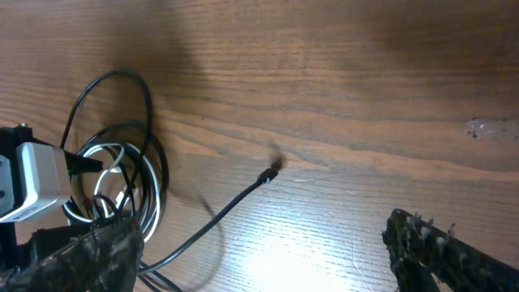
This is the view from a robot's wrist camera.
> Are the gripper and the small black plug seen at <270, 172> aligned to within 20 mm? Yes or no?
No.
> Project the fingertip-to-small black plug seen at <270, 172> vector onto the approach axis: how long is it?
Approximately 148 mm.
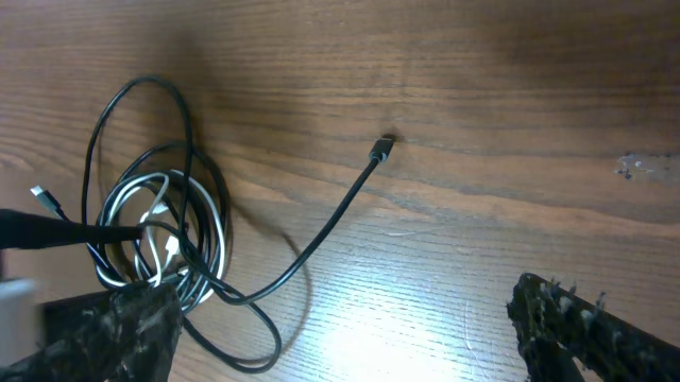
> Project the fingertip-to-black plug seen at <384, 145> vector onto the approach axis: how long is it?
Approximately 158 mm.
